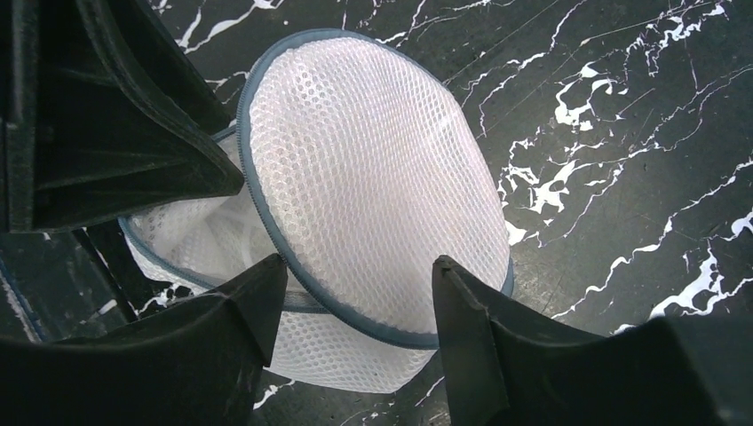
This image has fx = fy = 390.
<question>How far must the end effector move forward until its tips are level with the laundry bag near column 367, row 199? No need to be exact.</question>
<answer>3 cm</answer>
